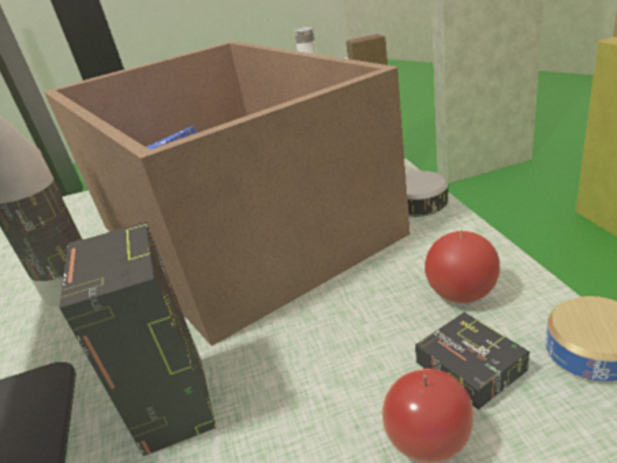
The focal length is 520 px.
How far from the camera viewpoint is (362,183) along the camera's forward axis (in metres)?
0.612

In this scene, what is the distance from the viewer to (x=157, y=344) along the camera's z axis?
40.8cm

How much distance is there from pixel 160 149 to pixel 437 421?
1.059 feet

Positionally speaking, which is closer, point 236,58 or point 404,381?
point 404,381

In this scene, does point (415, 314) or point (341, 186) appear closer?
point (415, 314)

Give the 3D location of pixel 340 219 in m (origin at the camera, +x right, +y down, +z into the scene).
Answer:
(0.039, -0.014, 0.611)

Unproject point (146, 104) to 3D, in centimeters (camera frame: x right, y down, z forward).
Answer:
(-24.8, -19.5, 83.1)

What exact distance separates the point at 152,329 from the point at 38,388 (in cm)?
22.7

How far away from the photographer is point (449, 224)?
0.696 m

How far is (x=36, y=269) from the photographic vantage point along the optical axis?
26.00 inches

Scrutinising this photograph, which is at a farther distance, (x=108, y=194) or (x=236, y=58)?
(x=236, y=58)

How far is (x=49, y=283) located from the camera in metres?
0.670

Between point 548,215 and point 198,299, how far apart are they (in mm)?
2054

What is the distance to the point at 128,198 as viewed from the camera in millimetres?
584

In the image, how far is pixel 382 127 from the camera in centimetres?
60.1

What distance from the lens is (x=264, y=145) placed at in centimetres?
52.0

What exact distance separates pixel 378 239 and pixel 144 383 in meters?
0.346

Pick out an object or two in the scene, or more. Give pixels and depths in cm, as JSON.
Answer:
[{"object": "can", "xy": [426, 193], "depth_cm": 71.1}, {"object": "box", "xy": [474, 357], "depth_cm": 44.8}, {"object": "bottle", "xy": [12, 182], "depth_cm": 60.7}]
